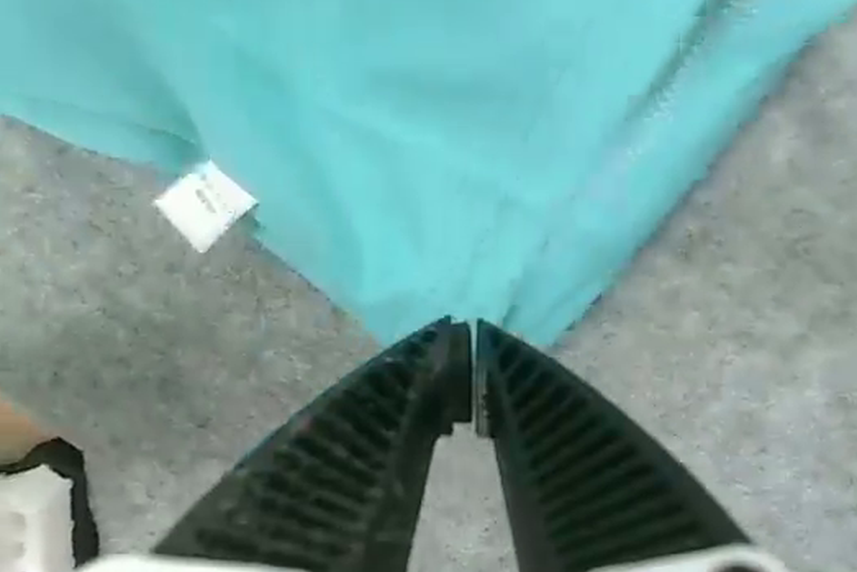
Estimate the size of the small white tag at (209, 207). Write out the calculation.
Actual size ≈ 1.7 cm
Edge pixels: (182, 177), (228, 228)
Size in pixels = √((228 − 182)² + (228 − 177)²) = 69 px
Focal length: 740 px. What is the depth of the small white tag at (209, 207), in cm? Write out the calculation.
Distance from the camera = focal length × actual size / size in pixels = 740 × 1.7 / 69 = 18.2 cm
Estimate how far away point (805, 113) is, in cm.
17.5
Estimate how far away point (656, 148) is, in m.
0.17
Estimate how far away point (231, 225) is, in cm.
19.2
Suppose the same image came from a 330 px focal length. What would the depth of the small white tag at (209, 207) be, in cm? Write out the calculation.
Distance from the camera = focal length × actual size / size in pixels = 330 × 1.7 / 69 = 8.1 cm
